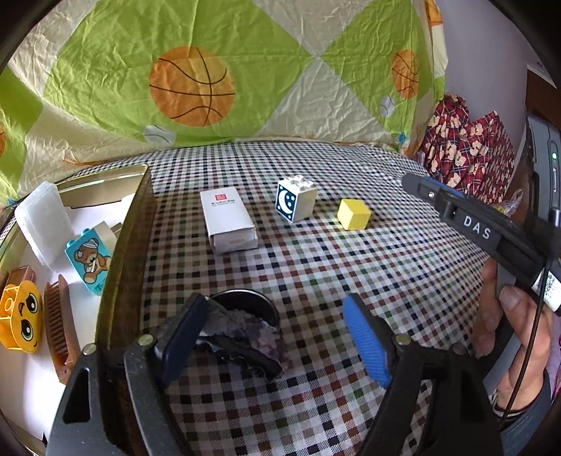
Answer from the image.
the spot at (253, 298) vs the spot at (305, 162) nearer ... spot at (253, 298)
the spot at (157, 228) range from camera (centimeters) ... 20.3
estimated depth of the spot at (215, 243) (centimeters) ... 17.4
the spot at (229, 119) vs the spot at (355, 403) farther ... spot at (229, 119)
range to the spot at (299, 208) (centimeters) ... 22.3
